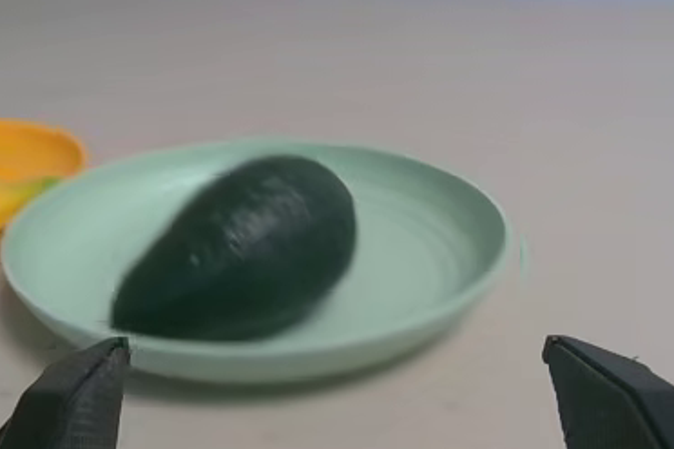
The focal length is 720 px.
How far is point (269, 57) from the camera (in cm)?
59.4
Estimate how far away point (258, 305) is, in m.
0.219
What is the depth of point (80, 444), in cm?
10.0
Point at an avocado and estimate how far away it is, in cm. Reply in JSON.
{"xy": [258, 248], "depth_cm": 21.4}
